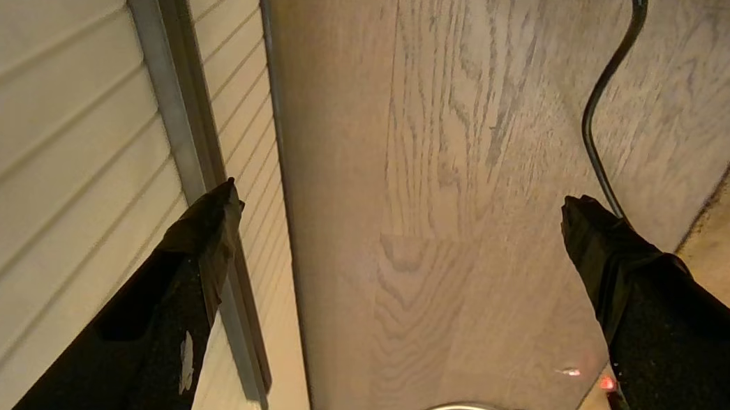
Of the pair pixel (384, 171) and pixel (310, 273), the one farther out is pixel (310, 273).
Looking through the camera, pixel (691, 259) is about 55 cm away.
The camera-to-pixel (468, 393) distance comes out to 81 cm.
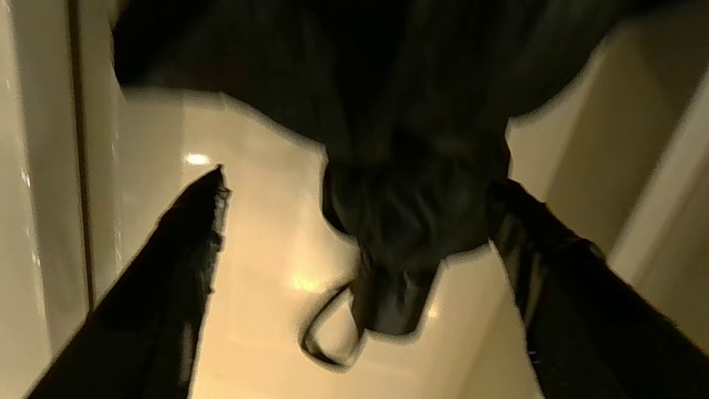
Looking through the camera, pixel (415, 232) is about 18 cm away.
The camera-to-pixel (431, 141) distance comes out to 16 cm.
